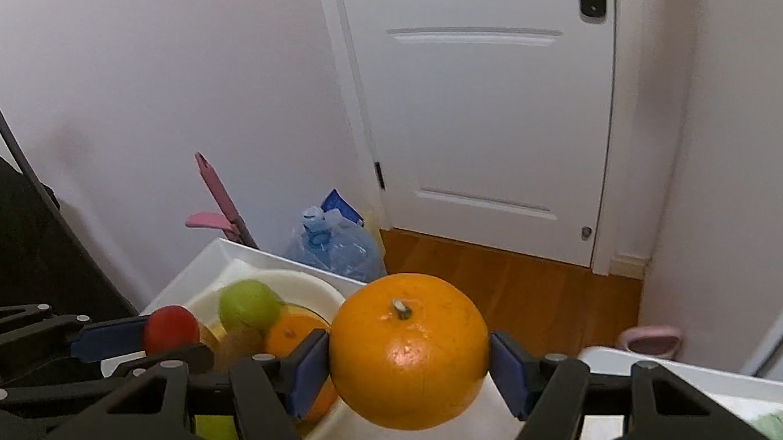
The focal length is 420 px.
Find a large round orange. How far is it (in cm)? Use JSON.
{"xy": [408, 351], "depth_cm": 11.3}
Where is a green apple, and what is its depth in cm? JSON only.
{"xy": [249, 306], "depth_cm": 32.6}
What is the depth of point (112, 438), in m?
0.052
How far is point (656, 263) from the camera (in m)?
1.045
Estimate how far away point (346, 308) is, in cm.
13.1
